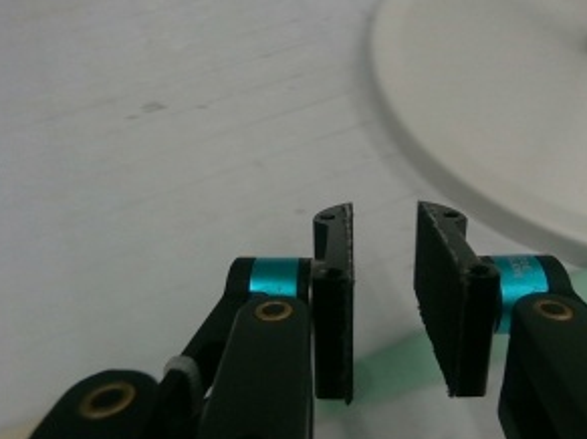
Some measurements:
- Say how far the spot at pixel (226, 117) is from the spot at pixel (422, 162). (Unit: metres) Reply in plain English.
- Straight-line distance, the spot at pixel (226, 117) to the spot at pixel (422, 162): 0.082 m.
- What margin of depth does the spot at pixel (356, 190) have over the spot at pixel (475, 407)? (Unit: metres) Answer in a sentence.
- From the camera, the spot at pixel (356, 190) is more distant than the spot at pixel (475, 407) by 0.044 m.
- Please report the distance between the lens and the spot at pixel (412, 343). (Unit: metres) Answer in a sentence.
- In camera coordinates, the spot at pixel (412, 343) has a depth of 0.125 m.
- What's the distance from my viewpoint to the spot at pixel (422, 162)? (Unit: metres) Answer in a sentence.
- The spot at pixel (422, 162) has a depth from the camera of 0.155 m.
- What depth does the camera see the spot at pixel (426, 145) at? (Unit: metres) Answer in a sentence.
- The depth of the spot at pixel (426, 145) is 0.151 m.
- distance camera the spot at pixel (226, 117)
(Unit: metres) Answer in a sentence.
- The spot at pixel (226, 117) appears at a camera distance of 0.184 m.
